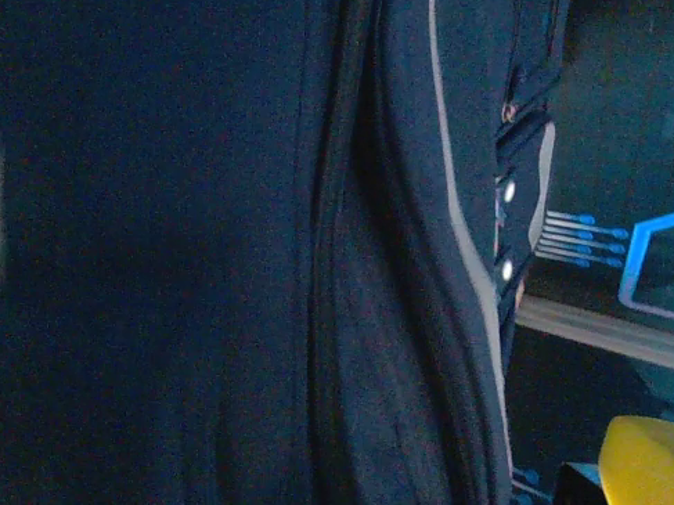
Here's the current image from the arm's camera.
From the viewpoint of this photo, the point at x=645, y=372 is 83.6 cm away.
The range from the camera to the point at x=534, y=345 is 90.8 cm.
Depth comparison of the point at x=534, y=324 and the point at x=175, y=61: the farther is the point at x=534, y=324.
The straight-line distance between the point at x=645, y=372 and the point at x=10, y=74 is 92.9 cm.
